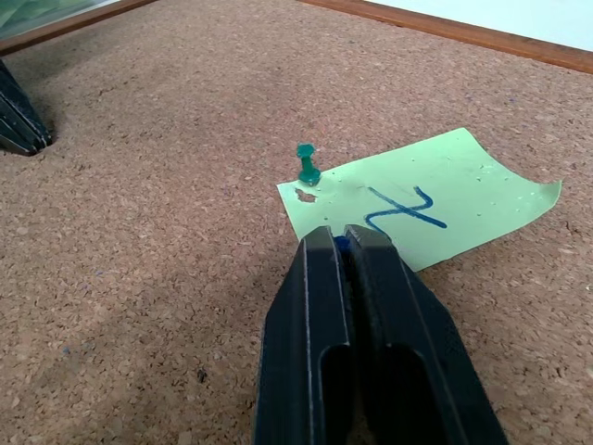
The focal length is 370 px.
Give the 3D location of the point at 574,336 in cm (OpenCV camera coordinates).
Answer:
(7.1, 2.9, 9.1)

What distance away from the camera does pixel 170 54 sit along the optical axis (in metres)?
0.208

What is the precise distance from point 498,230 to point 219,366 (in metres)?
0.091

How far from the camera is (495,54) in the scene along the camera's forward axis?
0.633ft

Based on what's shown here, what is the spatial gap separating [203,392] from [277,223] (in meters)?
0.055

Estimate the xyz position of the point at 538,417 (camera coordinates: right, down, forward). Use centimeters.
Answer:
(5.4, 4.3, 8.0)

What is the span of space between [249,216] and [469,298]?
70mm

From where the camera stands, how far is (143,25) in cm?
24.0

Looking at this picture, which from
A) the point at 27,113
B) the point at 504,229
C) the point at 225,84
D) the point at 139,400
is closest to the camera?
the point at 139,400

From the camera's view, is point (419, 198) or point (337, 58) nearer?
point (419, 198)

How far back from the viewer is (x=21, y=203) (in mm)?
132

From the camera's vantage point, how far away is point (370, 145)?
0.145 meters

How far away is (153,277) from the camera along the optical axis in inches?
4.25

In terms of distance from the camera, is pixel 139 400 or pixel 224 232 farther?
pixel 224 232

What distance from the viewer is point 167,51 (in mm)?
211

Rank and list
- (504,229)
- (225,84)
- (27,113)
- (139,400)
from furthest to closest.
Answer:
(225,84) → (27,113) → (504,229) → (139,400)

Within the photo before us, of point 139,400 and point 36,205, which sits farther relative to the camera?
point 36,205

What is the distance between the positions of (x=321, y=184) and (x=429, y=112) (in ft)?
0.218

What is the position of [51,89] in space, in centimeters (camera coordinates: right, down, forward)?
(-12.6, -6.9, 18.8)

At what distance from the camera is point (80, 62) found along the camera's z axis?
0.680ft

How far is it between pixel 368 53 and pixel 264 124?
0.084 meters

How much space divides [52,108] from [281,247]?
0.143m

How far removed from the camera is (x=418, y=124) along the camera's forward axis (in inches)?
6.01
